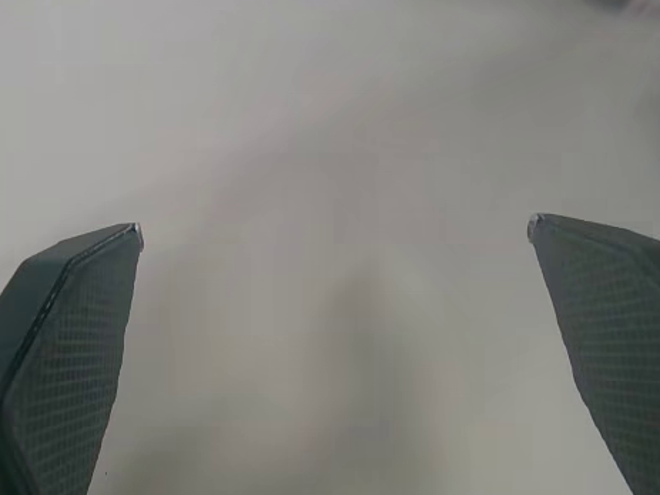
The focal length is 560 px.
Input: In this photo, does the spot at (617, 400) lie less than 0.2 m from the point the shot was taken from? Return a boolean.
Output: True
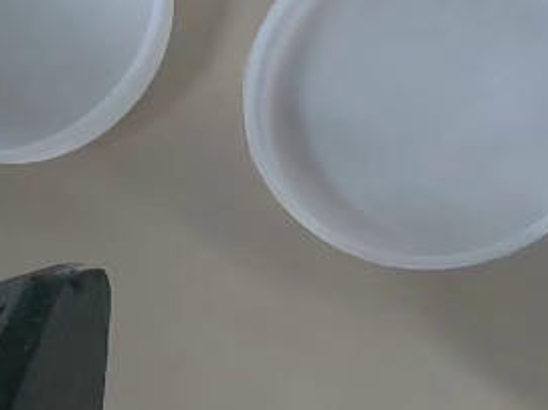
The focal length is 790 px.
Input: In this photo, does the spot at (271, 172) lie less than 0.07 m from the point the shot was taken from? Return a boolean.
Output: False
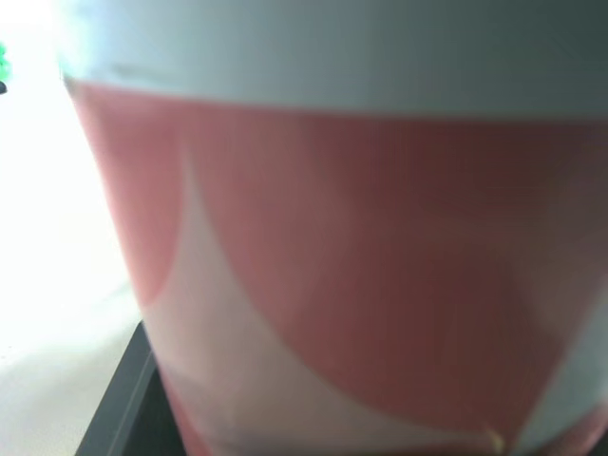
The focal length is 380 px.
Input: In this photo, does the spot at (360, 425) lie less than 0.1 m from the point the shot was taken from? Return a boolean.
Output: True
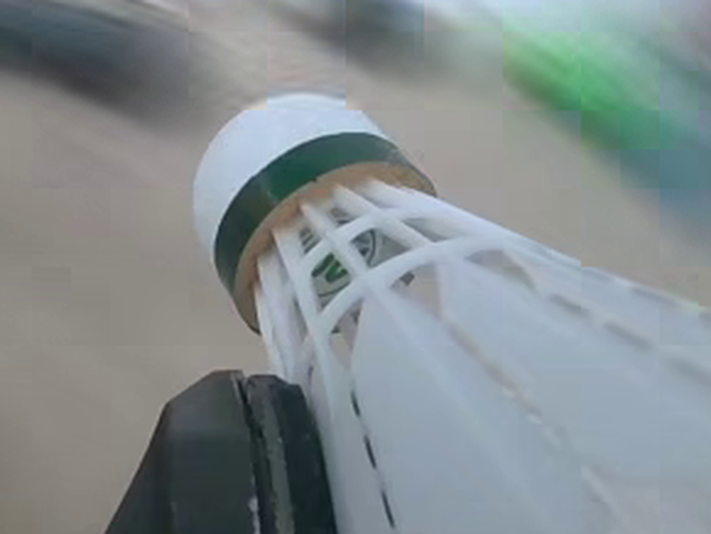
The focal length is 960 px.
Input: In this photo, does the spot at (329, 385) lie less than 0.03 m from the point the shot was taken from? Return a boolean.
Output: False
